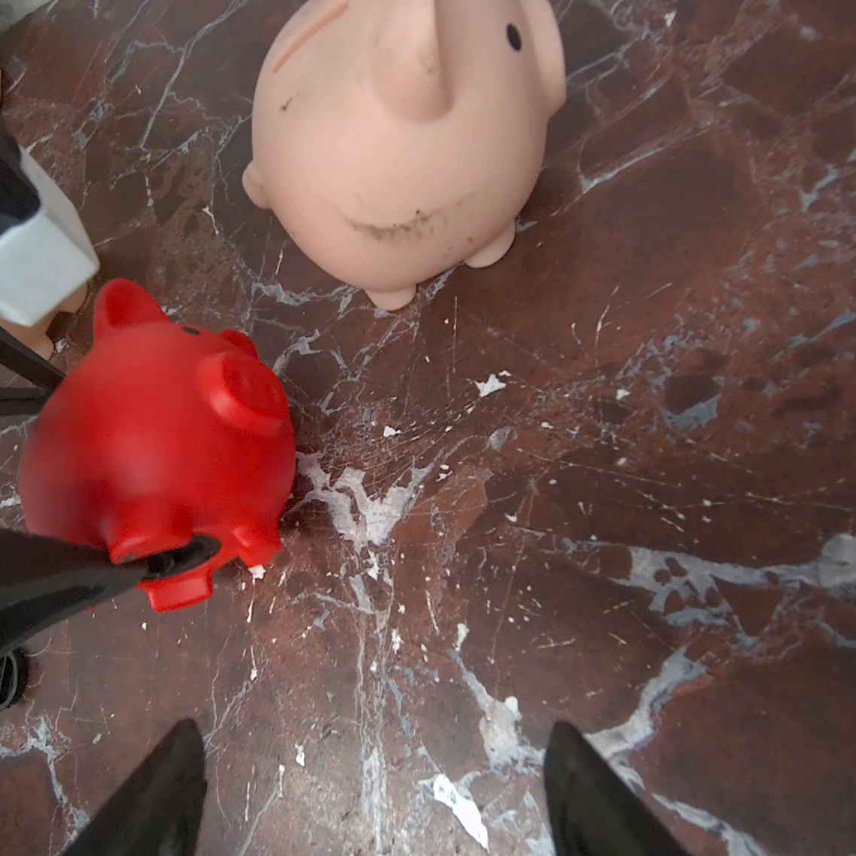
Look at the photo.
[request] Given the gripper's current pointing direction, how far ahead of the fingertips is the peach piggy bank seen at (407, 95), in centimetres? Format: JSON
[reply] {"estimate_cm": 11.7}
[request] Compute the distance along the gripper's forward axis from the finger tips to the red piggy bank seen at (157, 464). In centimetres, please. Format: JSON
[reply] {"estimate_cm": 9.5}
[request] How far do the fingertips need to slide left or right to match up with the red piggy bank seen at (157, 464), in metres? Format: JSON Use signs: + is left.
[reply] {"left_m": 0.076}
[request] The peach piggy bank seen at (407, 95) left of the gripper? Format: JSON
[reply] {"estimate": false}
